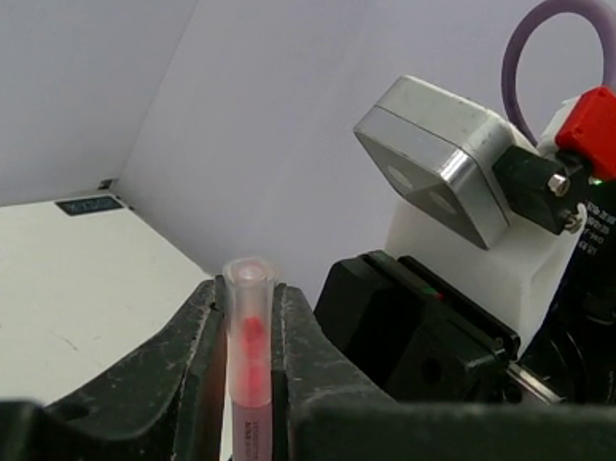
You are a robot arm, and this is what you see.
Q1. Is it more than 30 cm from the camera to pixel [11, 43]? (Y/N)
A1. Y

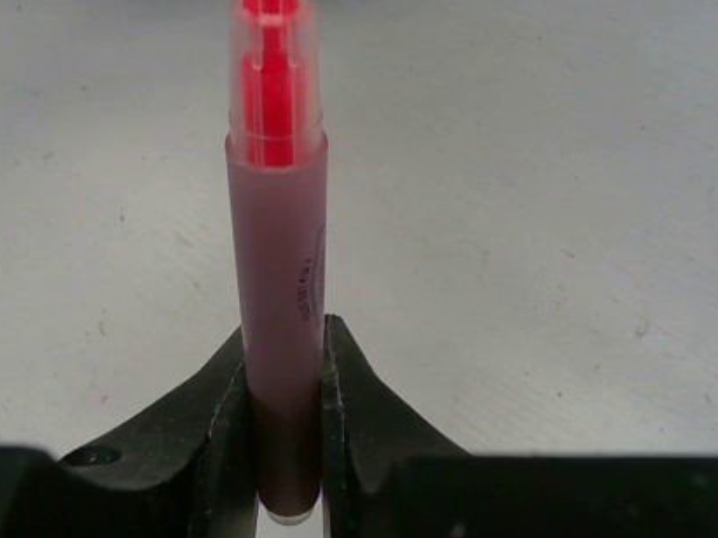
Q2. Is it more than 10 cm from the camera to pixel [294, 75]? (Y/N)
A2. N

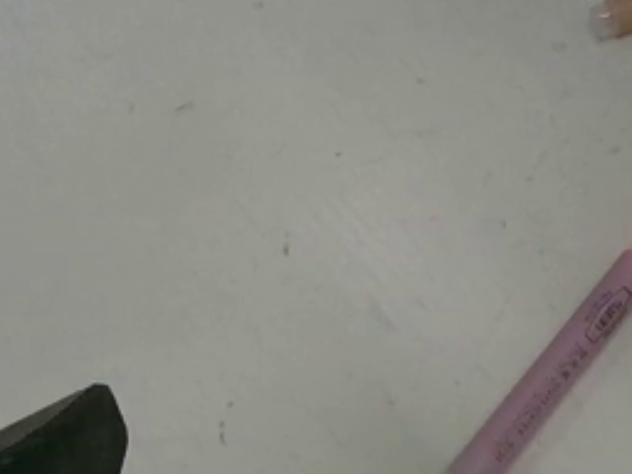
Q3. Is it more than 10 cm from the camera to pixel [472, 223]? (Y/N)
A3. Y

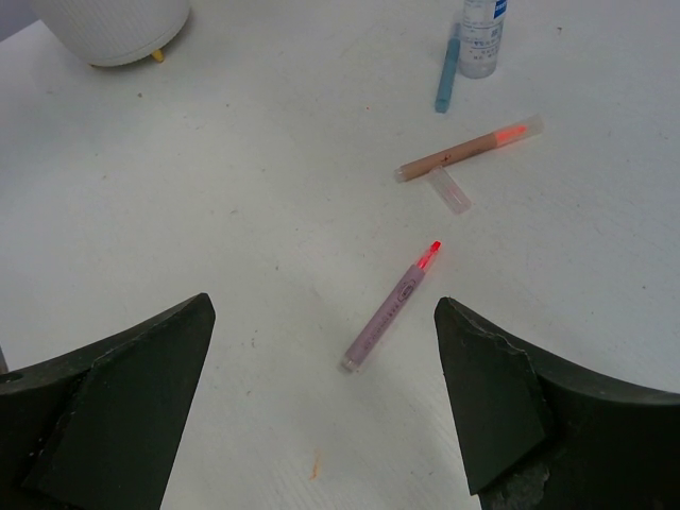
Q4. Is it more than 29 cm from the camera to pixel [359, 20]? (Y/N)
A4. Y

